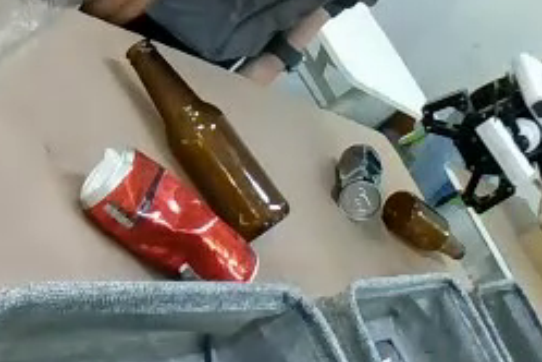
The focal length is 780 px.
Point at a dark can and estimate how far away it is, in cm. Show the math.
Position in the image: (358, 192)
Edges: (358, 145), (358, 219)
Size in pixels = 219 − 145 = 74 px
Actual size ≈ 9.3 cm
Depth = focal length × actual size / size in pixels = 780 × 9.3 / 74 = 98.0 cm
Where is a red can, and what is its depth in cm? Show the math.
Position in the image: (136, 197)
Edges: (147, 260), (195, 192)
Size in pixels = √((195 − 147)² + (260 − 192)²) = 83 px
Actual size ≈ 5.6 cm
Depth = focal length × actual size / size in pixels = 780 × 5.6 / 83 = 52.6 cm
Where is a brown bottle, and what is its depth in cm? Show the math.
Position in the image: (223, 169)
Edges: (133, 46), (267, 229)
Size in pixels = √((267 − 133)² + (229 − 46)²) = 227 px
Actual size ≈ 19.5 cm
Depth = focal length × actual size / size in pixels = 780 × 19.5 / 227 = 67.0 cm
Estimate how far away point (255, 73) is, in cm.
96.2
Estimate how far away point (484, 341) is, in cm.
80.9
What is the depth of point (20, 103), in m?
0.52
